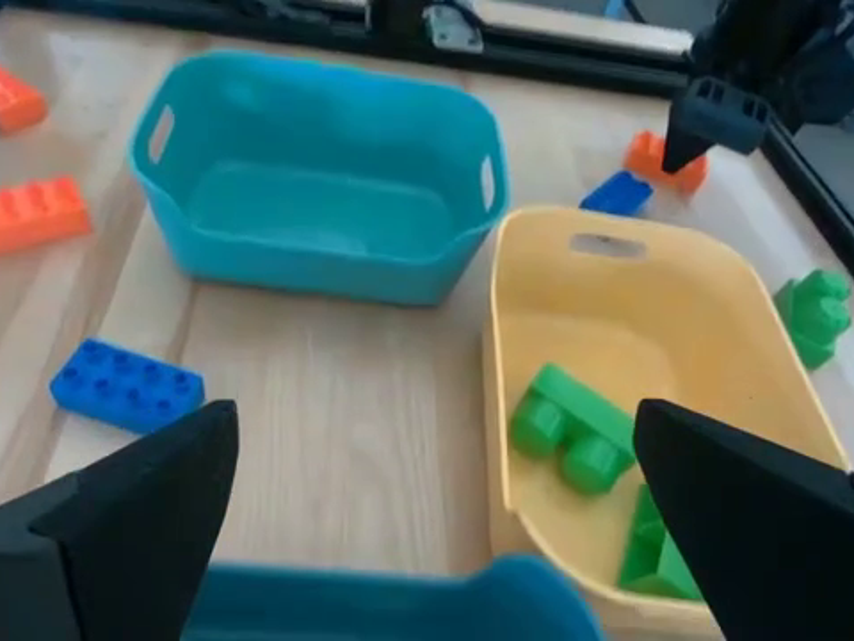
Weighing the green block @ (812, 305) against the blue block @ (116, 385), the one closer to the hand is the blue block.
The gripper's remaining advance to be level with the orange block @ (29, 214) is 23.3 cm.
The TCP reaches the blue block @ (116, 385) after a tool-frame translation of 13.5 cm to the left, 6.6 cm down and 14.3 cm forward.
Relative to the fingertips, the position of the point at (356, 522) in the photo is lower.
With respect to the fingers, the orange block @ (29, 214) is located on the left.
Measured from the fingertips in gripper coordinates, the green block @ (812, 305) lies 26.2 cm to the right, 6.1 cm down and 24.5 cm forward.
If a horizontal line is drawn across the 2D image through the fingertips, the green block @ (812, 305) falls above it.
